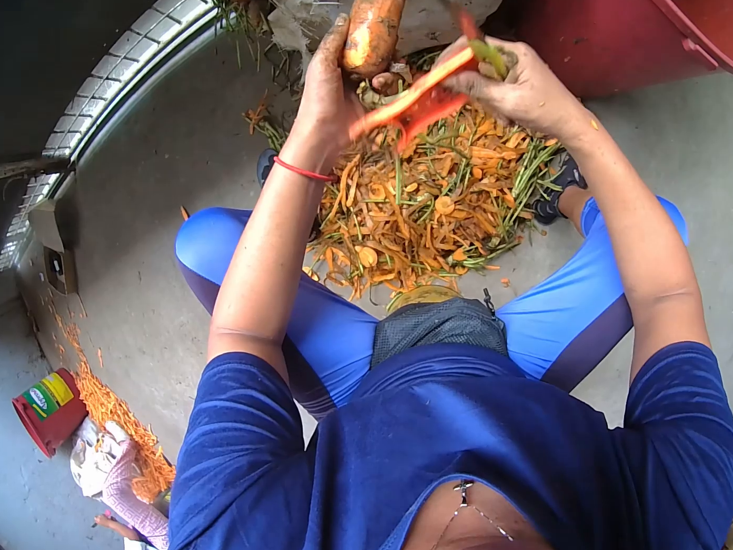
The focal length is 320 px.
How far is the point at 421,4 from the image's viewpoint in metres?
0.360

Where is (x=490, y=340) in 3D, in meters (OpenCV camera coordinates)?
(0.166, 0.091, 0.411)

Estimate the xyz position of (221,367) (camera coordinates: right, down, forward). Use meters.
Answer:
(-0.123, 0.078, 0.246)

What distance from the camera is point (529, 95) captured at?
19.4 cm

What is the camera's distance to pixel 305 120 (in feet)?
0.835

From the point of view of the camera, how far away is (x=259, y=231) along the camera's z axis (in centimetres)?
28.5

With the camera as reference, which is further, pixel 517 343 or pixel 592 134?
pixel 517 343

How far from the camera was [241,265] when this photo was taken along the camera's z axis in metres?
0.289

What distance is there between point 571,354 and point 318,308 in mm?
348

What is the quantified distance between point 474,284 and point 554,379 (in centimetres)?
46.4

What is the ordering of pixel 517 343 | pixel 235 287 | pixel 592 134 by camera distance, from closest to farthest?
pixel 592 134 → pixel 235 287 → pixel 517 343

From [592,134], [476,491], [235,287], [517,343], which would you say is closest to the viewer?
[476,491]

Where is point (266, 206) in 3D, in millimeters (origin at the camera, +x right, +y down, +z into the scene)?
(-91, -61, 281)

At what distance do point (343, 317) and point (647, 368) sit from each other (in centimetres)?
38.3

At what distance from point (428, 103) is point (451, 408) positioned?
25.6cm

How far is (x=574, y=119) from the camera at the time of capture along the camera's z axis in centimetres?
20.0

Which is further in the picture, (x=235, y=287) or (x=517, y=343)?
(x=517, y=343)

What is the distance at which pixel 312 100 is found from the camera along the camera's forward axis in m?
0.243

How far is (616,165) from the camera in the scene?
0.669ft

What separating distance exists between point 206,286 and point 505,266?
28.46 inches

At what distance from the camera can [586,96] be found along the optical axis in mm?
592

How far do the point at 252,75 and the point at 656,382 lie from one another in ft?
3.300
